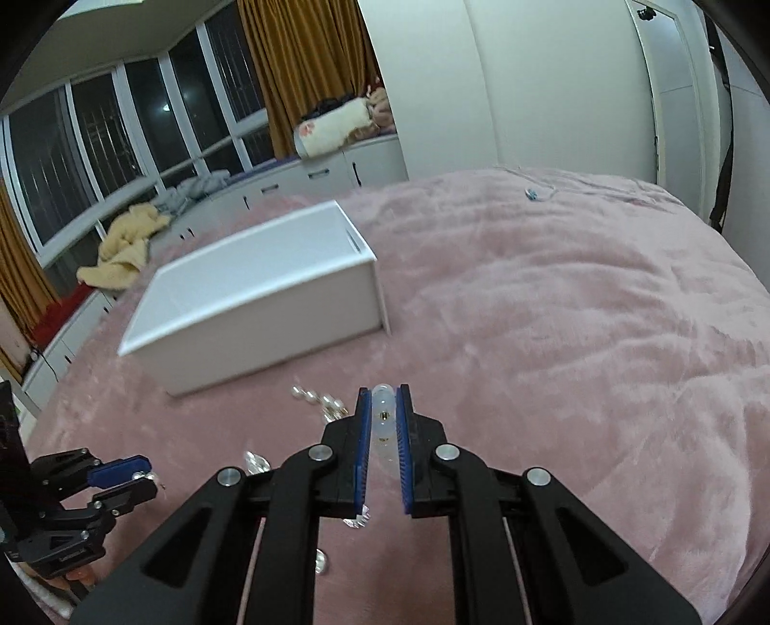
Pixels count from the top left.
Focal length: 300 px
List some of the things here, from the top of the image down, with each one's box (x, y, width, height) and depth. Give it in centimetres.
stuffed toy: [368, 87, 28, 46]; 124.1 cm
grey cloth: [151, 170, 79, 47]; 159.4 cm
white box: [118, 201, 271, 195]; 24.7 cm
pearl hair clip: [291, 385, 58, 38]; 25.2 cm
silver earring: [244, 451, 27, 24]; 21.7 cm
silver earring: [343, 504, 28, 25]; 17.6 cm
silver earring: [315, 549, 13, 26]; 15.1 cm

